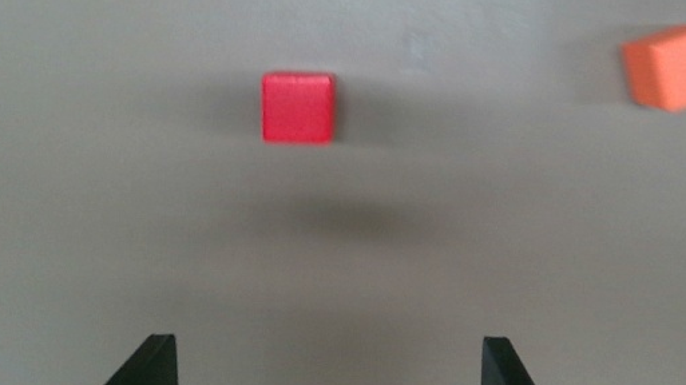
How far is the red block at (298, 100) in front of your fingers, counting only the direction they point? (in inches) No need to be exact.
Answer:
8 in
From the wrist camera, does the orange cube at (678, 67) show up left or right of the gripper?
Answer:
right
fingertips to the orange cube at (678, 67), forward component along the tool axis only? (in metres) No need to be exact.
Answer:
0.21 m
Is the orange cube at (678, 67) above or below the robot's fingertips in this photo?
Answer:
above
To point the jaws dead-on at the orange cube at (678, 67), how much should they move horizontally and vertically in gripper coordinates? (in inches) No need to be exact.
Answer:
right: 9 in and up: 4 in
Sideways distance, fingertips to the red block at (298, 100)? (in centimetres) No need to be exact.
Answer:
left: 4 cm
